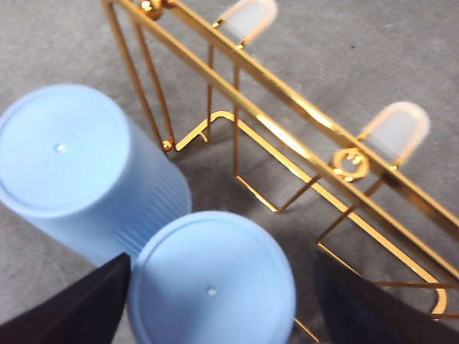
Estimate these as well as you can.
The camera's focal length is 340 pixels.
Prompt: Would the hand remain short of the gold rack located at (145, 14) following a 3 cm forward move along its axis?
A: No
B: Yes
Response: B

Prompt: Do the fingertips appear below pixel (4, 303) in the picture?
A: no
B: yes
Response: A

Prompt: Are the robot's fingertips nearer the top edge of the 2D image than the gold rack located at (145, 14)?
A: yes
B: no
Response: B

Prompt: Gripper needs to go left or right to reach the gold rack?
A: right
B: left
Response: B

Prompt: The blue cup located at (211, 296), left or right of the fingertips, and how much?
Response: left by 0.4 cm

